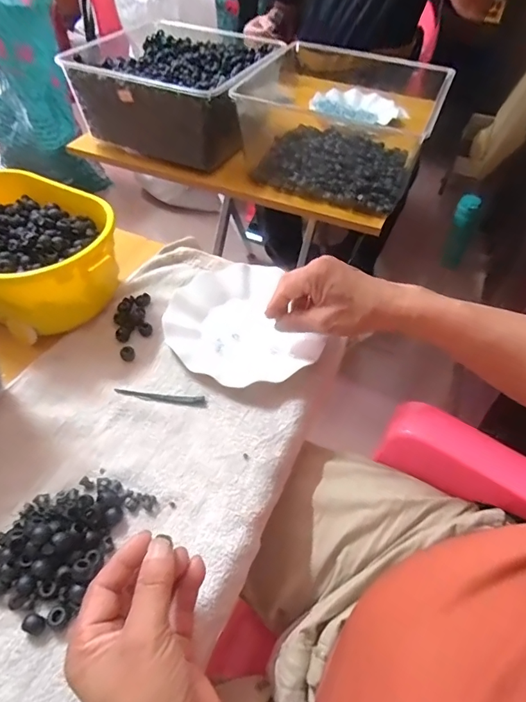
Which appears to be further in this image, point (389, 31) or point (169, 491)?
point (389, 31)

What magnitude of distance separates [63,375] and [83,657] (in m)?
0.28

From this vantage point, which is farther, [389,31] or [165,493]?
[389,31]

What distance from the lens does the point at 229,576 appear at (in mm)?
361

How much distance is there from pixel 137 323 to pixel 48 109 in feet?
4.00

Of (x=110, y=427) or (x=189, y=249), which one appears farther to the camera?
(x=189, y=249)

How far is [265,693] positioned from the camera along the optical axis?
398 millimetres

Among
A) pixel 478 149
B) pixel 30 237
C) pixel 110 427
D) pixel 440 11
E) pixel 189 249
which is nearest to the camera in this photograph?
pixel 110 427

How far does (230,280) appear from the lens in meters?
0.58

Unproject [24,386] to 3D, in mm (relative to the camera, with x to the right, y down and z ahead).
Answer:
(-245, 36, 465)

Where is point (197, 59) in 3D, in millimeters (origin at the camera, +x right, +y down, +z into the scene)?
(-124, -549, 857)

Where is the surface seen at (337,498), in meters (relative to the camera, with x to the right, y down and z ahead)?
(0.074, 0.147, 0.452)

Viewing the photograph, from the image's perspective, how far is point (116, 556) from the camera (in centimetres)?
30.6

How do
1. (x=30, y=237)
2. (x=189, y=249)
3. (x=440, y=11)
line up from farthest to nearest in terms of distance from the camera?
(x=440, y=11) > (x=189, y=249) > (x=30, y=237)

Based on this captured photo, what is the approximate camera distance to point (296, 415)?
0.46 m

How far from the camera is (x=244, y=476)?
1.354ft

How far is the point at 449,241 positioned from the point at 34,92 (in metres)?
1.38

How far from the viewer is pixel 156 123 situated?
2.477 feet

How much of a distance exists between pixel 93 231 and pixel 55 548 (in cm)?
34.1

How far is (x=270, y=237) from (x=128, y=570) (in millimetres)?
1049

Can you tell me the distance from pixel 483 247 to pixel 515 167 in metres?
0.31

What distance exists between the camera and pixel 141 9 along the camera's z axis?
4.071 ft

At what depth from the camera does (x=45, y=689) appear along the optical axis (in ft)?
1.01
